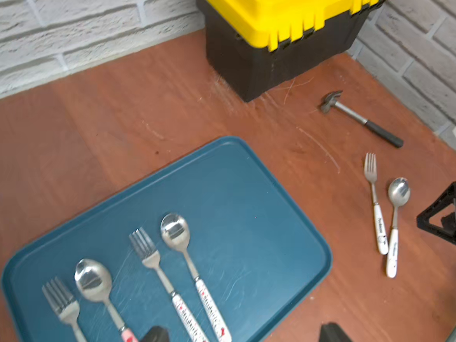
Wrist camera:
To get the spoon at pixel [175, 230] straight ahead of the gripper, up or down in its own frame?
down
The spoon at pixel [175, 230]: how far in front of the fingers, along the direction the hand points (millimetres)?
234 mm
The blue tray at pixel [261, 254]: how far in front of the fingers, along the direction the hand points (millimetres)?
242 mm
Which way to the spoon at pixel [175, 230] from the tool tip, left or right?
left
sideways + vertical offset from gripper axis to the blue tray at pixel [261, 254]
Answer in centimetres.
2.1 cm to the right and 17.9 cm down
